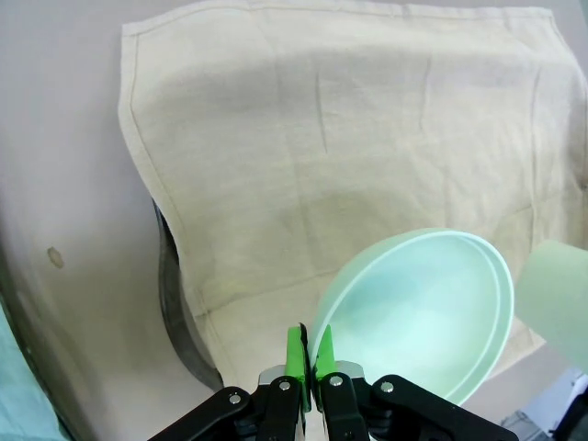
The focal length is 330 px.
[INFO] depth reading for the surface at x=108, y=194: 17.6 centimeters
[INFO] lens-to-surface at x=146, y=167 distance: 17.5 centimeters
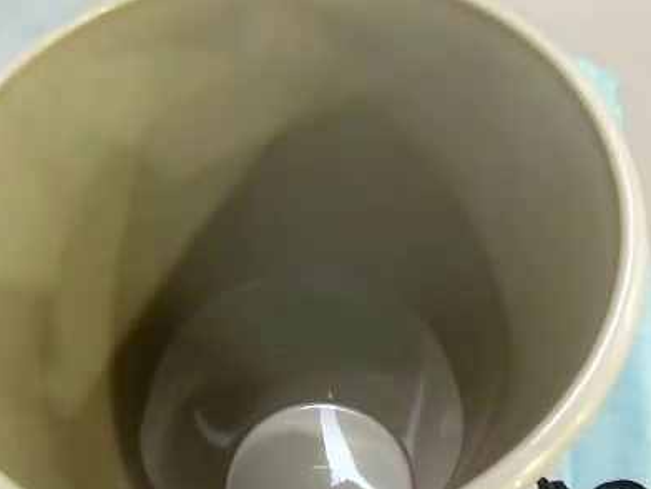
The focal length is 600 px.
[INFO] depth reading for the surface at x=44, y=217: 10.6 centimeters
[INFO] lens-to-surface at x=196, y=59 distance: 11.5 centimeters
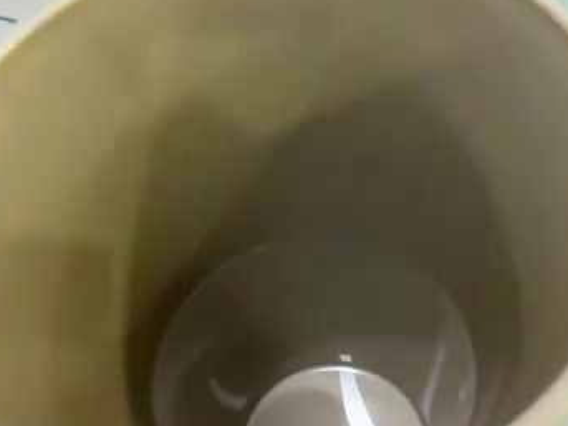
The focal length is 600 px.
[INFO] depth reading for the surface at x=163, y=7: 10.8 centimeters
[INFO] lens-to-surface at x=179, y=25 distance: 11.1 centimeters
